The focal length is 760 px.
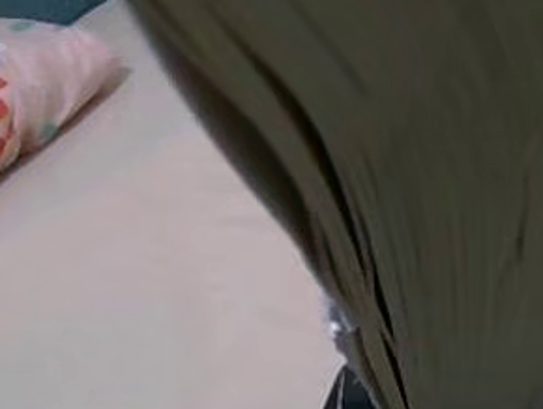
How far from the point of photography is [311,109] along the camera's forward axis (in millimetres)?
56

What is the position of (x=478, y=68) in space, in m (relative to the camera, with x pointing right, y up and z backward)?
(0.015, 0.010, -0.052)

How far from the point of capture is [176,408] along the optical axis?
0.648m

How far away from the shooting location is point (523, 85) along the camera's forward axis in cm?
5.2

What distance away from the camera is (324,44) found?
0.172 ft

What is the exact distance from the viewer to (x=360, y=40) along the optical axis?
2.05 inches

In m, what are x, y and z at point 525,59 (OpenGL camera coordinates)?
(0.018, 0.010, -0.051)

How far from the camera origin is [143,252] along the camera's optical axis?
33.97 inches

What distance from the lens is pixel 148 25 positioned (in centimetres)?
5.3

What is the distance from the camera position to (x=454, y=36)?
2.01 inches

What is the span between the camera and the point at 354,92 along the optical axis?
54 millimetres
